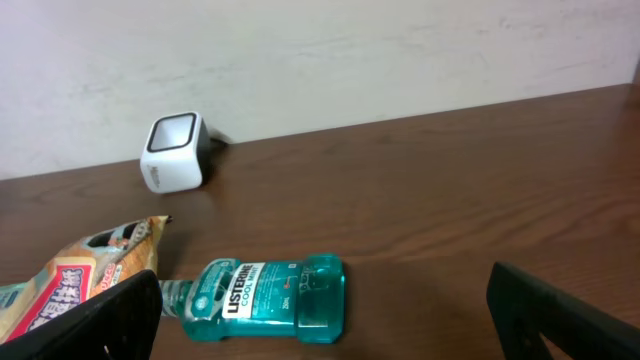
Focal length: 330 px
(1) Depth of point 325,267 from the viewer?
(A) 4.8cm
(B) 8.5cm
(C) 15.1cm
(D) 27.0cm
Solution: D
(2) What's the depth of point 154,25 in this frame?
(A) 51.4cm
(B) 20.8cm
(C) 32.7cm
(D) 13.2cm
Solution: A
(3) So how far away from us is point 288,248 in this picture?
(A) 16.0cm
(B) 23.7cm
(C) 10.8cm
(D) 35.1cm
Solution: D
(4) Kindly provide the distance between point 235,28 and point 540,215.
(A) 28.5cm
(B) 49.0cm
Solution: B
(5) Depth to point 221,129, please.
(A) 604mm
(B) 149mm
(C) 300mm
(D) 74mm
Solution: A
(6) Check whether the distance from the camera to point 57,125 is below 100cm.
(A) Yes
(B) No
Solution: A
